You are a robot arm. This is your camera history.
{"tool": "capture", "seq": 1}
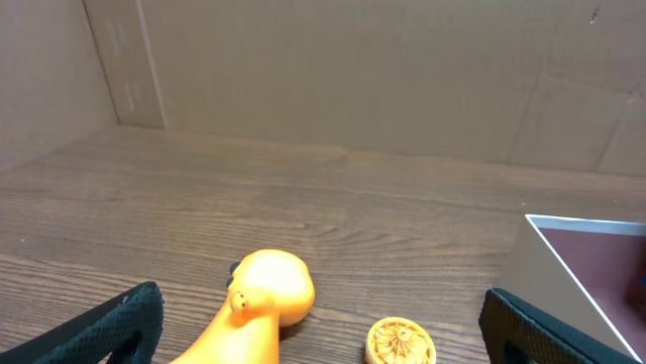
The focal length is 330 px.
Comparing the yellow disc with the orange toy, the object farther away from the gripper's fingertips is the yellow disc.
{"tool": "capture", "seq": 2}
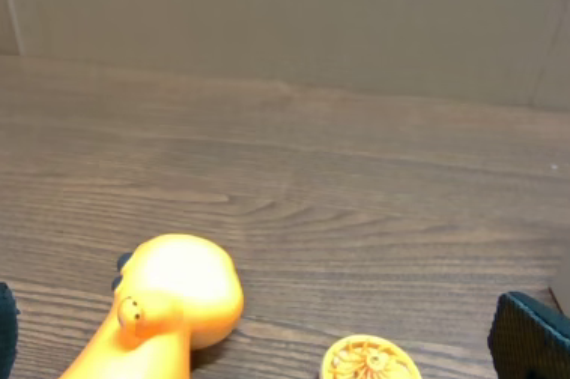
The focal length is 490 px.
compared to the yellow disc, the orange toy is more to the left in this shot.
